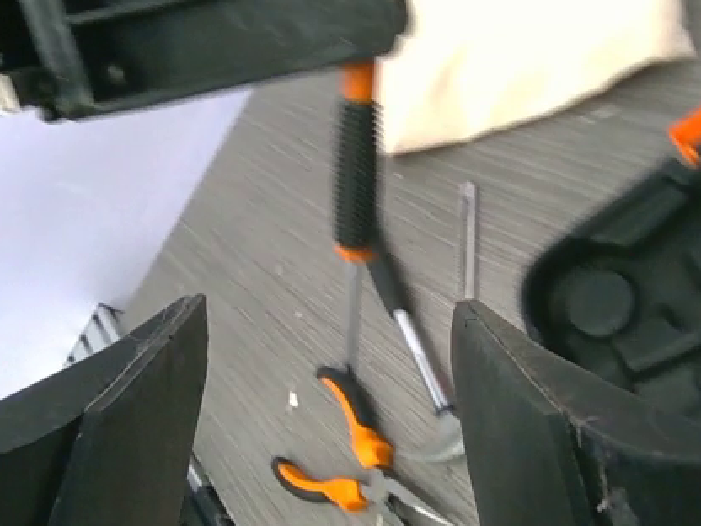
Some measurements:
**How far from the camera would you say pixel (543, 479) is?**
approximately 3.3 in

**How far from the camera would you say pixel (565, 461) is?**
approximately 3.0 in

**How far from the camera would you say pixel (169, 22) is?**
approximately 6.3 in

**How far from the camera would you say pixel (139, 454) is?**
approximately 3.9 in

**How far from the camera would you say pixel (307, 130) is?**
approximately 24.5 in

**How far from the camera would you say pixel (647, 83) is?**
approximately 15.2 in

